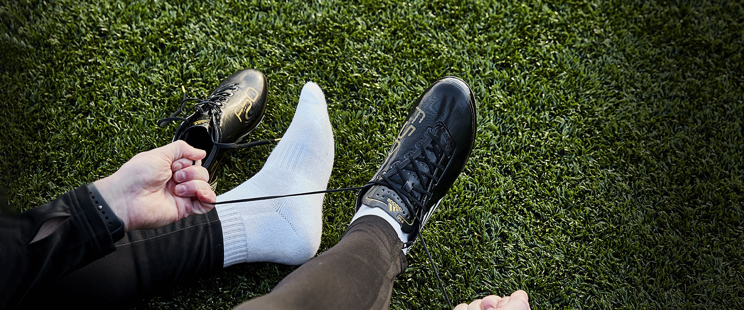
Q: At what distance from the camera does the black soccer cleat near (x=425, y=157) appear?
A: 0.714 meters, roughly.
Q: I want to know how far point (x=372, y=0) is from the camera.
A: Point (x=372, y=0) sits about 0.864 meters away.
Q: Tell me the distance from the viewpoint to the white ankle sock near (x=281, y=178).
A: Maybe 0.729 meters.
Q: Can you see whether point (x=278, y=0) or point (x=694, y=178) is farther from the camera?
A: My answer is point (x=278, y=0).
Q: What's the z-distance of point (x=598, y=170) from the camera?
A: Roughly 0.761 meters from the viewpoint.
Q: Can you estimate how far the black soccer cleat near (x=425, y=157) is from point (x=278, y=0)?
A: Approximately 0.386 meters.
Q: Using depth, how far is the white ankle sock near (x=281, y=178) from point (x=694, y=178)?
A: Around 0.605 meters.
